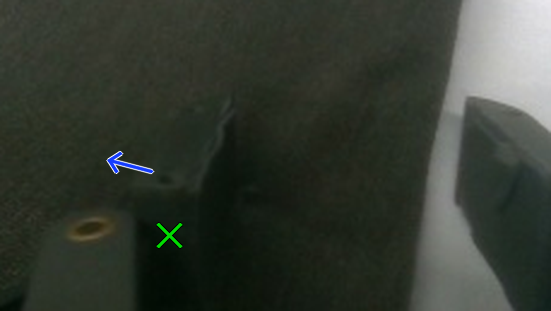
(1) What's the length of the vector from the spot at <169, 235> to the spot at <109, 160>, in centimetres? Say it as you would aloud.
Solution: Five centimetres.
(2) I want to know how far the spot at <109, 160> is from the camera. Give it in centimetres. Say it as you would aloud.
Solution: Twelve centimetres.
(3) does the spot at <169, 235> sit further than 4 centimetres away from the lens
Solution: Yes.
